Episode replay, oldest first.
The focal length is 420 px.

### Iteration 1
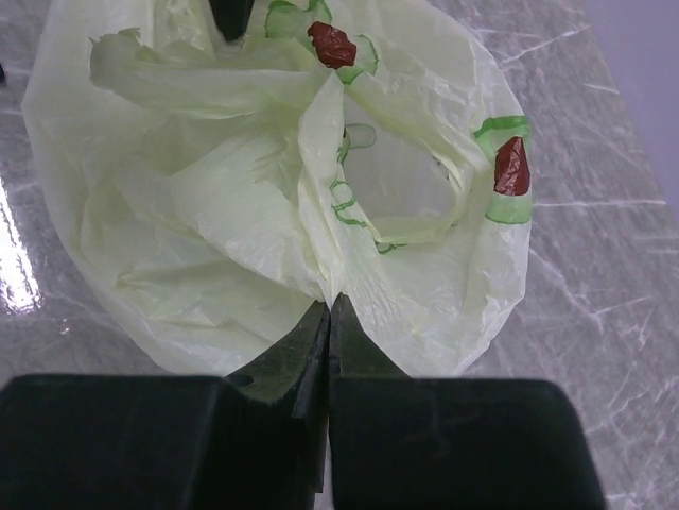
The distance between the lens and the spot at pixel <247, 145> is 16 cm.

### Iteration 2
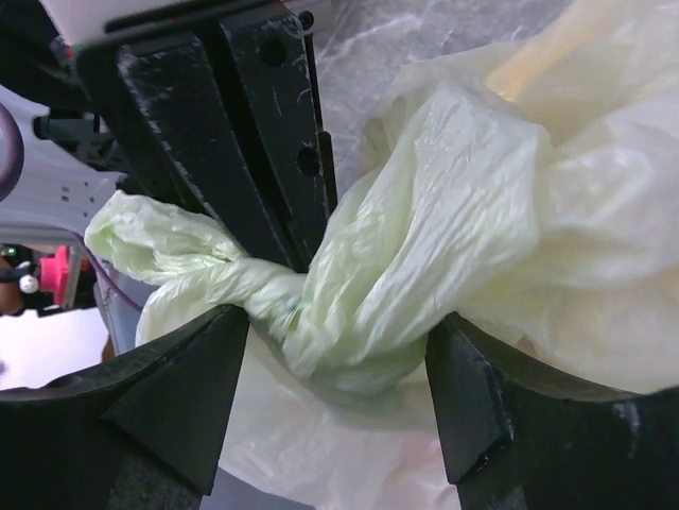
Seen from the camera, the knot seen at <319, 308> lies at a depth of 12 cm.
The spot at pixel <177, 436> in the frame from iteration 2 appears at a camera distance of 9 cm.
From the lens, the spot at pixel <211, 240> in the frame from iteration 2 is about 14 cm away.
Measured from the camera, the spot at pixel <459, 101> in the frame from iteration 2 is 13 cm away.
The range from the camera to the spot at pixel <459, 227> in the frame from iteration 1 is 16 cm.
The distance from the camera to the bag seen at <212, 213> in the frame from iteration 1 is 15 cm.
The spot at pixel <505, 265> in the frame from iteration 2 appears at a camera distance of 12 cm.
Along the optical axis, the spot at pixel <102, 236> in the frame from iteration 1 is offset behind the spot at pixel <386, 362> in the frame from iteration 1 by 8 cm.
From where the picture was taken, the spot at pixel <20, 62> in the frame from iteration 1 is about 27 cm away.
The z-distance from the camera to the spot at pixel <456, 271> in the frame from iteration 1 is 16 cm.
